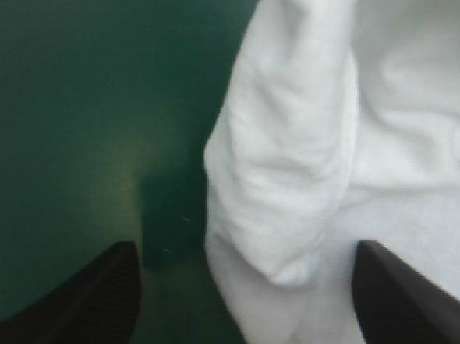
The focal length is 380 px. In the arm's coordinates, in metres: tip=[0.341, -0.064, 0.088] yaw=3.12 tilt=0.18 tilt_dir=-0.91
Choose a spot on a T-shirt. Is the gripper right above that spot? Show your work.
T-shirt: at (288, 187)
Going straight down, the gripper lands at: (251, 268)
Offset right in the image ≈ 0.012 m
Offset up in the image ≈ 0.034 m
Image right, in the arm's axes = (cos(yaw), sin(yaw)) = (cos(3.12), sin(3.12)) = (-1.000, 0.022)
Image up, in the arm's axes = (-sin(yaw), cos(yaw)) = (-0.022, -1.000)
Move = offset right × image right + offset up × image up = 0.012 × (-1.000, 0.022) + 0.034 × (-0.022, -1.000) = (-0.013, -0.034) m
Goal = tip + move = (0.341, -0.064) + (-0.013, -0.034) = (0.328, -0.098) m
Distance to move = √((-0.013)² + (-0.034)²) = 0.036 m
Lined up (within 0.02 m)? 0.036 ≥ 0.02, so no
